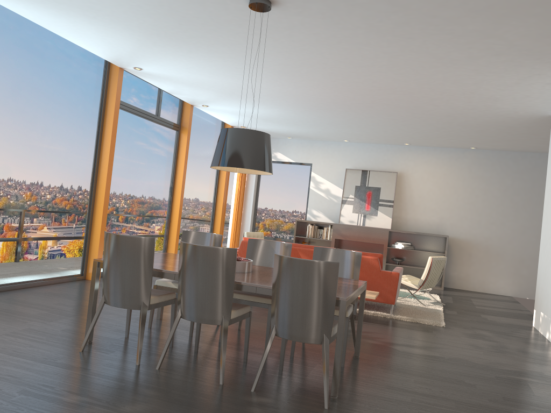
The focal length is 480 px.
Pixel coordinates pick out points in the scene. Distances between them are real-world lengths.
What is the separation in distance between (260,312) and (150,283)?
2.45 metres

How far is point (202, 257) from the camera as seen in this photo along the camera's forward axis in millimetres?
3470

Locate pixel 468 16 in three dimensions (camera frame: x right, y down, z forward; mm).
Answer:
(1688, -1628, 4175)

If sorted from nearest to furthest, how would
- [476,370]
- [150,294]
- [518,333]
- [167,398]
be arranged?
[167,398]
[150,294]
[476,370]
[518,333]

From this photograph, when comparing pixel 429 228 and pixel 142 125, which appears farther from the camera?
pixel 429 228

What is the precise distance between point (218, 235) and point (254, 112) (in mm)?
4614

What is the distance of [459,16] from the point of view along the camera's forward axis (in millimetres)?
4195

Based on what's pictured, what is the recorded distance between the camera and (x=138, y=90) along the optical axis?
781cm

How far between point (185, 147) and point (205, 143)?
1.22m

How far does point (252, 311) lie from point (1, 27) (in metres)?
4.37

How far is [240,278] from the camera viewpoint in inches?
148

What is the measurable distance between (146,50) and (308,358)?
14.0 feet

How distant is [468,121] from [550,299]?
3.25 meters

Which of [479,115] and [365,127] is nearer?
[479,115]

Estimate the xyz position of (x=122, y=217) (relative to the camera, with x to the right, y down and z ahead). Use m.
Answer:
(-2.48, 0.25, 7.73)

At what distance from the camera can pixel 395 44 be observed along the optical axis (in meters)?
5.00

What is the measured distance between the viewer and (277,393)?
3333 mm

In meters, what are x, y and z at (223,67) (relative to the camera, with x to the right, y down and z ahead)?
(-0.70, -1.83, 6.47)

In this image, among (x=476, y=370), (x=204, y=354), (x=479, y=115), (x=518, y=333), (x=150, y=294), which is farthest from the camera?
(x=479, y=115)

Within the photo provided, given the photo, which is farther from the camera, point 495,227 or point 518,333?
point 495,227

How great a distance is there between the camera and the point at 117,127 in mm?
7394

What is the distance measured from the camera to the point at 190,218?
9.92 metres

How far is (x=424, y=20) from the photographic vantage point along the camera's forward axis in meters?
4.35
